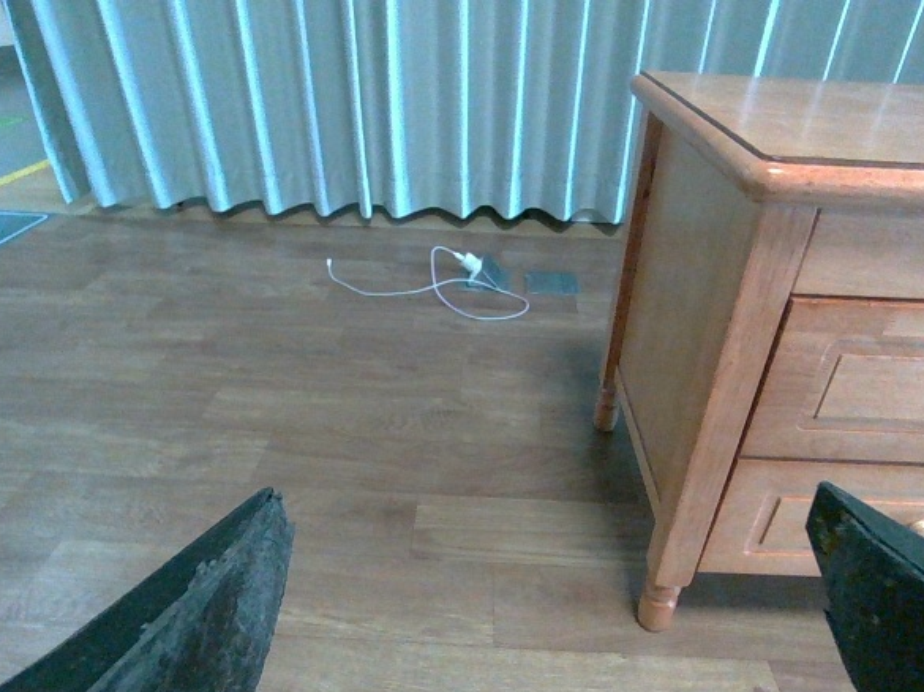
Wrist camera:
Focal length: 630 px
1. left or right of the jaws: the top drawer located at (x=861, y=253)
Right.
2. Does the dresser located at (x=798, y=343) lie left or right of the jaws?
Right.
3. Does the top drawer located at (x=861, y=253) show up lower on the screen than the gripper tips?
Nope.
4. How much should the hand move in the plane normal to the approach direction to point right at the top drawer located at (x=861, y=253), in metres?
0.250 metres right, 0.066 metres down.
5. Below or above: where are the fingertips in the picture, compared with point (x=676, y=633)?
Above.
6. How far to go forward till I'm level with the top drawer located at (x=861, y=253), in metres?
0.333 metres.
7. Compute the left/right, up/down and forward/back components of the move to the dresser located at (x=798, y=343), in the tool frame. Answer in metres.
0.227 metres right, 0.137 metres down, 0.339 metres forward.
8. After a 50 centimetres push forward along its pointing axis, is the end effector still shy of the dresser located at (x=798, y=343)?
Nope.
